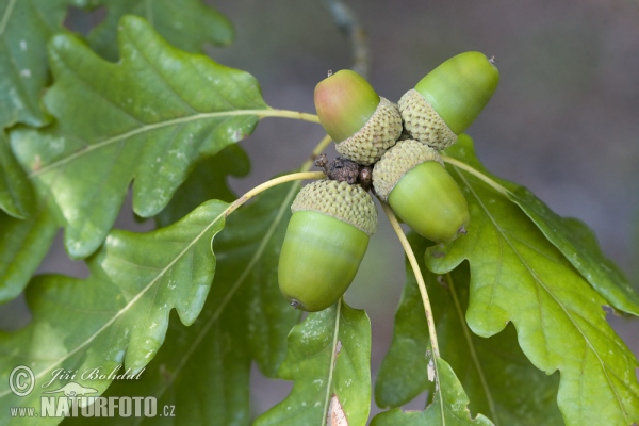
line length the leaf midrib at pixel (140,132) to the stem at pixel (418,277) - 3 inches
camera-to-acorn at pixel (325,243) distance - 7 inches
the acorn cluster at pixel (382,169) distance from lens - 8 inches
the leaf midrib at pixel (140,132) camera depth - 9 inches
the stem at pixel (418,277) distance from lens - 8 inches
